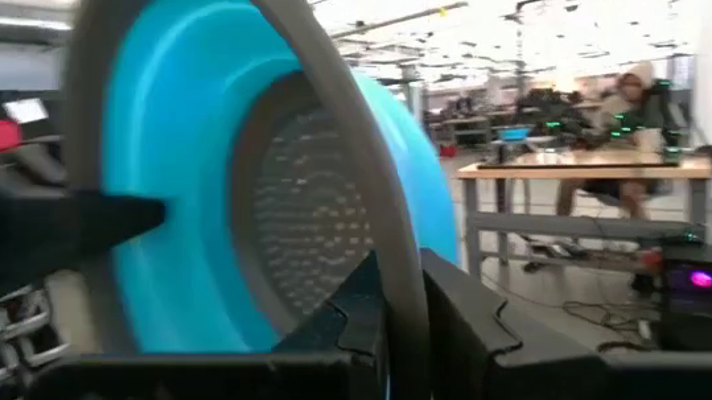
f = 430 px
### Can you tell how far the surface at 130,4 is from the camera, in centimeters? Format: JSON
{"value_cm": 15.2}

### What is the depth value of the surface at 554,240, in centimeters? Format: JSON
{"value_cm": 273.3}

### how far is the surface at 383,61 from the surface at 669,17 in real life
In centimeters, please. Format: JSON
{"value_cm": 250.8}

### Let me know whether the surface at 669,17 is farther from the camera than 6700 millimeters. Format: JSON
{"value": false}

